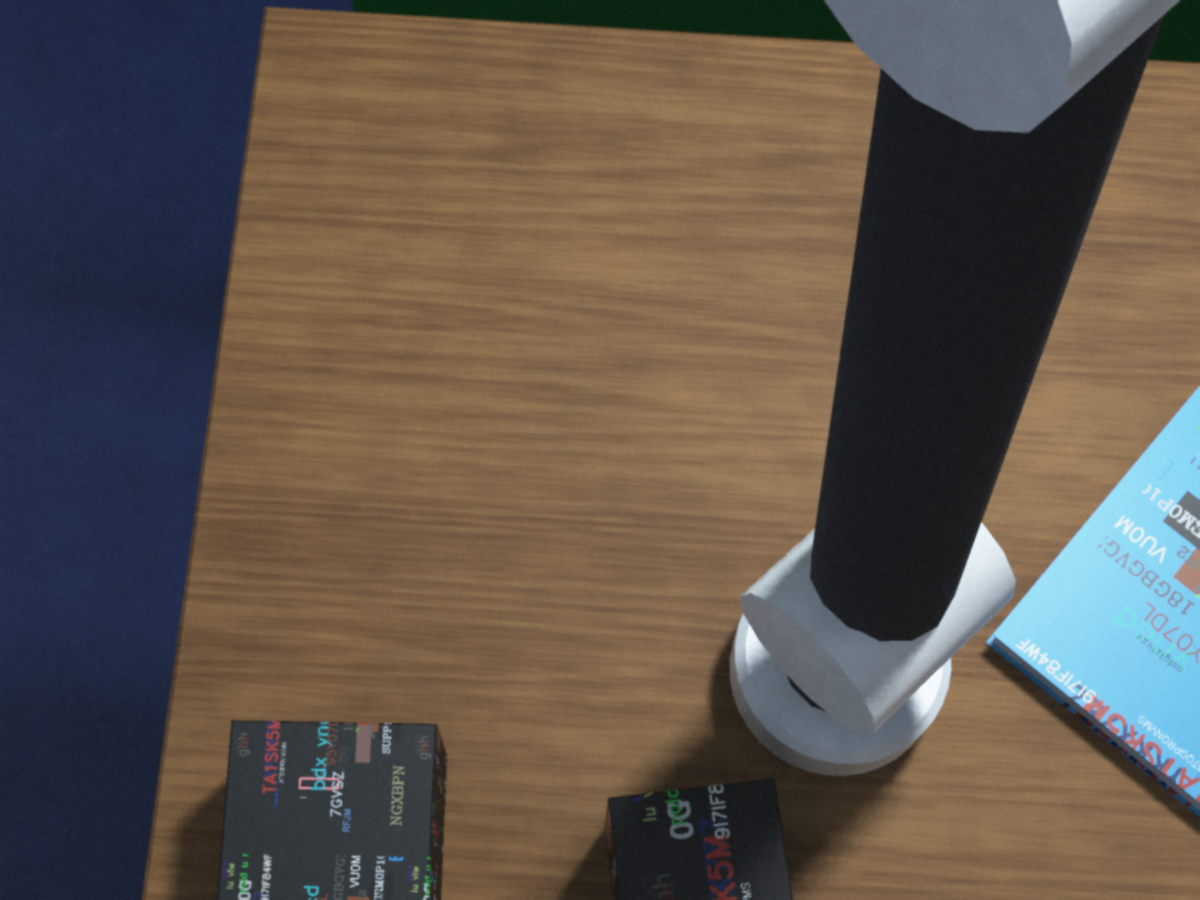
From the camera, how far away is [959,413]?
48.4 cm

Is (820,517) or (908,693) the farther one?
(908,693)

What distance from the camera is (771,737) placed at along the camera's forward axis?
768 millimetres

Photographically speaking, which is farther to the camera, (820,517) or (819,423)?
(819,423)

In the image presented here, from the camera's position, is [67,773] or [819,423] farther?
[67,773]

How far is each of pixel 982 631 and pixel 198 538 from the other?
1.101ft

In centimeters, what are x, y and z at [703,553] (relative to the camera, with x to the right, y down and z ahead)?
(4.4, 4.4, 82.0)

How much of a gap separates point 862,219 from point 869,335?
0.039 m

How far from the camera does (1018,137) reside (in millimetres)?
367

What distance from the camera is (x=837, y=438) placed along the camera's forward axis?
0.543 metres

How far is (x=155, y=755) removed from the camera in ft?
5.666

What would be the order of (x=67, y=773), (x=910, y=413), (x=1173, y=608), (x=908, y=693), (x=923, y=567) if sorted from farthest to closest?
(x=67, y=773), (x=1173, y=608), (x=908, y=693), (x=923, y=567), (x=910, y=413)

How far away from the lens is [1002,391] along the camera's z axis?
0.479 metres

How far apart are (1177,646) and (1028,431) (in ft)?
0.371

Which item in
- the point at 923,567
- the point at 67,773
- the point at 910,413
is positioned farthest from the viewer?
the point at 67,773

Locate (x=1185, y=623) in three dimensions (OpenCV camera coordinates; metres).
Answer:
(0.244, 0.072, 0.798)

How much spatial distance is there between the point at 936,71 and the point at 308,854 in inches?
18.13

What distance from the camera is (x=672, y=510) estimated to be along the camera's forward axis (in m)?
0.826

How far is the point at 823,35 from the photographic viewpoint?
1.255 m

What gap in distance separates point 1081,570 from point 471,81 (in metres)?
0.356

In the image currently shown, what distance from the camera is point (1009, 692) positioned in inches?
31.57

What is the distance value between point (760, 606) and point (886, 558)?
100 mm

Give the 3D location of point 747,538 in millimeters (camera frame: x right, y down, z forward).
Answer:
(63, 38, 823)
